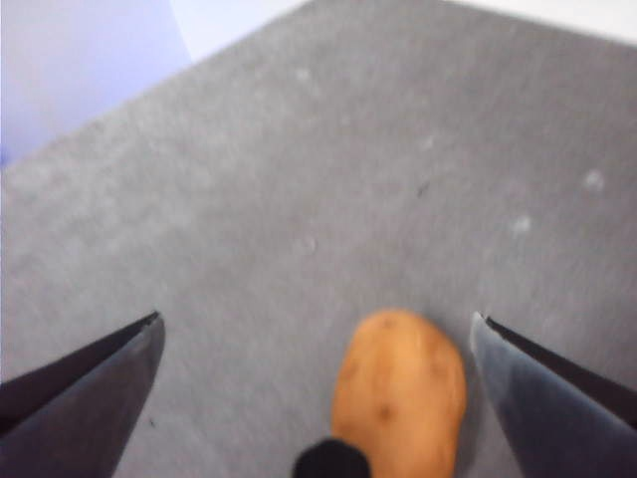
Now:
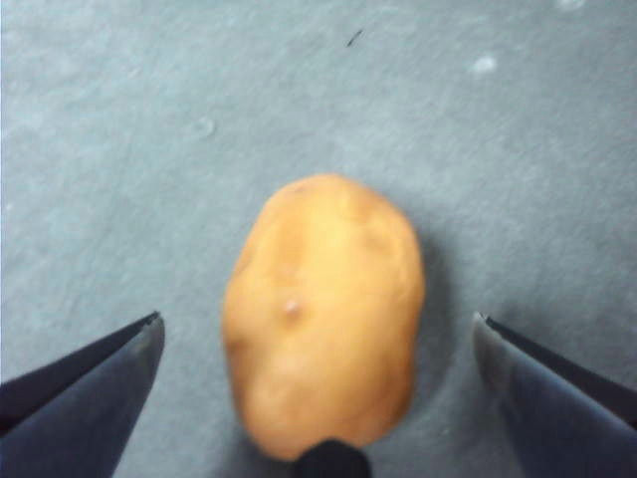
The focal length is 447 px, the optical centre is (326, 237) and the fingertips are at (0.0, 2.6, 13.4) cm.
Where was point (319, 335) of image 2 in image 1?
[401, 429]
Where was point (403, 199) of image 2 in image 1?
[453, 325]
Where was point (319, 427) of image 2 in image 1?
out of view
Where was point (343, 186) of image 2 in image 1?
[417, 327]
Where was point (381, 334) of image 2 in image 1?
[439, 432]
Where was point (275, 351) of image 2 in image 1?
[373, 434]
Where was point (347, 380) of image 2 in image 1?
[416, 460]
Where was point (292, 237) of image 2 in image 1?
[384, 361]
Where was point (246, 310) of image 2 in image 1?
[354, 405]
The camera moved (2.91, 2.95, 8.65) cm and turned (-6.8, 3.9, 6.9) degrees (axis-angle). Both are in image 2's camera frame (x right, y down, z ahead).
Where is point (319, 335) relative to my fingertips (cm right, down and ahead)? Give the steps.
Same point in image 1: (401, 429)
Lens distortion: small
With the camera's turn undone = (401, 429) rotated by (6.8, -3.9, -6.9) degrees = (386, 360)
Disparity in x = 386 − 319 = 67 px
Pixels from centre = 386 − 326 = 60 px
Depth = (focal length × move right − pixels from centre × move ahead) / disparity = (447 × 2.91 − 60 × 8.65) / 67 = (1300.77 − 519) / 67 = 781.77 / 67 = 11.7 cm
Right of the camera = (x − centre x) × depth / focal length = (319 − 326) × 11.7 / 447 = -0.2 cm
Down from the camera = (y − centre y) × depth / focal length = (335 − 237) × 11.7 / 447 = 2.6 cm
Offset = (right, down, depth) − fingertips = (-0.2, 2.6, 11.7) − (0.0, 2.6, 13.4) = (-0.2, 0.0, -1.7) cm
Would closing now pinch that exact spot? yes
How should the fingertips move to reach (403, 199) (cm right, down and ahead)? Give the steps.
Same point in image 1: (453, 325)
Lens distortion: small
With the camera's turn undone = (453, 325) rotated by (6.8, -3.9, -6.9) degrees = (425, 256)
Disparity in y = 256 − 199 = 57 px
Pixels from centre = 256 − 237 = 19 px
Depth = (focal length × move down − pixels from centre × move ahead) / disparity = (447 × 2.95 − 19 × 8.65) / 57 = (1318.65 − 164.35) / 57 = 1154.3 / 57 = 20.3 cm
Right of the camera = (x − centre x) × depth / focal length = (403 − 326) × 20.3 / 447 = 3.5 cm
Down from the camera = (y − centre y) × depth / focal length = (199 − 237) × 20.3 / 447 = -1.7 cm
Offset = (right, down, depth) − fingertips = (3.5, -1.7, 20.3) − (0.0, 2.6, 13.4) = (3.5, -4.3, 6.9) cm
Would closing now pinch that exact spot? no
